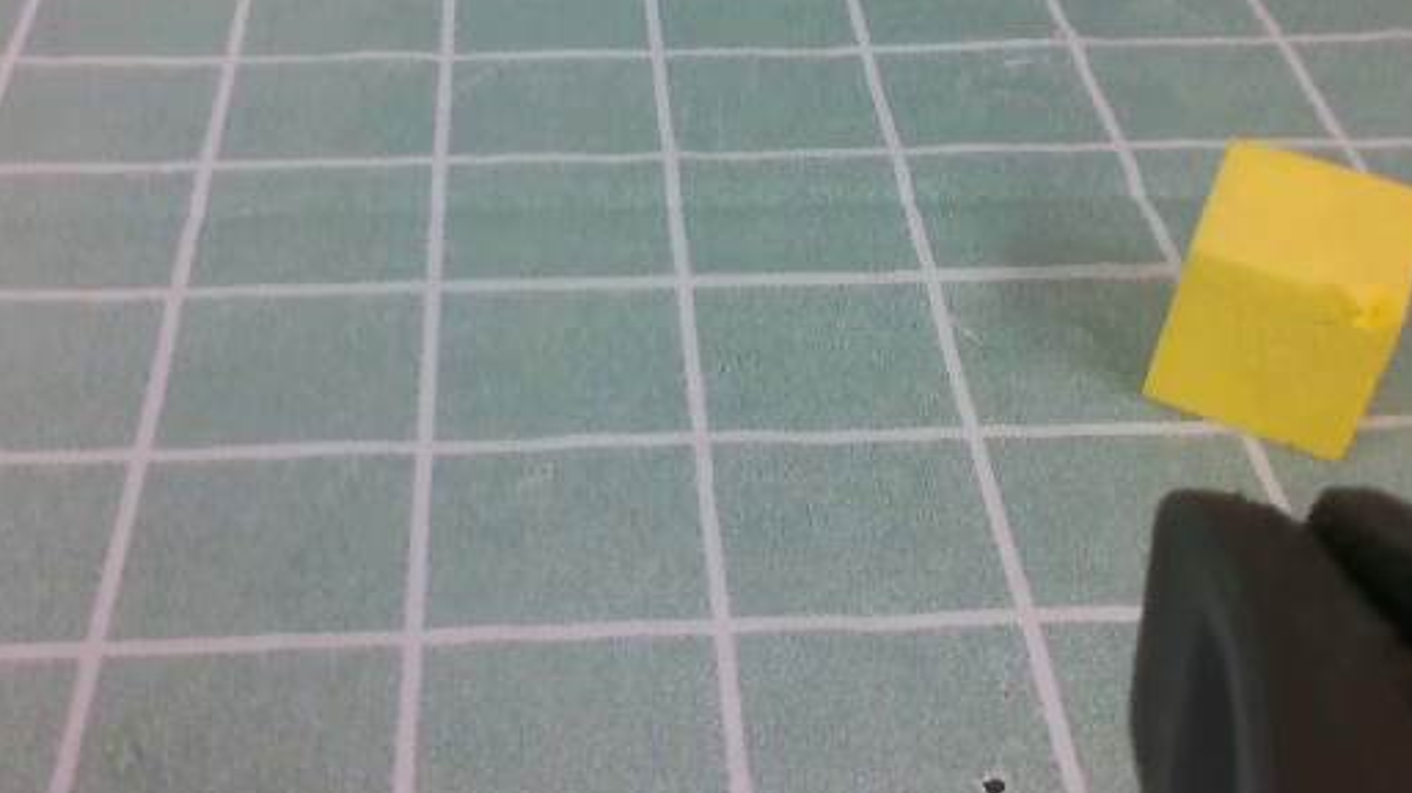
Prompt: Camera distance of the yellow block?
Response: 276 mm.

Prompt: How long is the yellow block?
Response: 48 mm.

